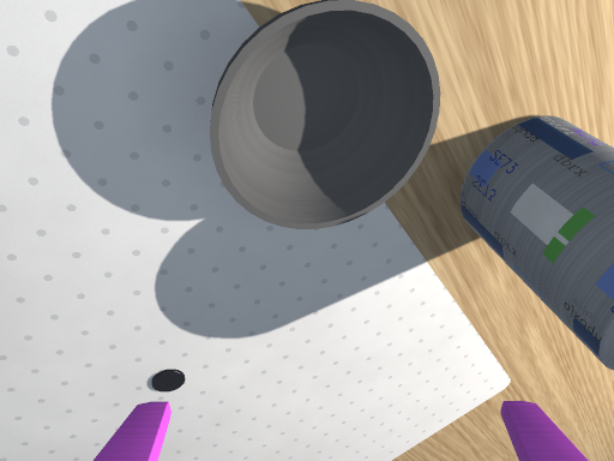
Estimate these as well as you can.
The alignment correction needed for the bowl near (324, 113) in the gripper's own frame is 0.0 in to the left and 1.8 in up.
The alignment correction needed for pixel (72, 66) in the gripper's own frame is 3.6 in to the left and 2.8 in up.
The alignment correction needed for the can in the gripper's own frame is 3.8 in to the right and 0.3 in up.
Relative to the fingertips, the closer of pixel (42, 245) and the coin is pixel (42, 245).
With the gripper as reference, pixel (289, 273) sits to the left.
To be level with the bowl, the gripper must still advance 4.5 in.
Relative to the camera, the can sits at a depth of 7.9 in.
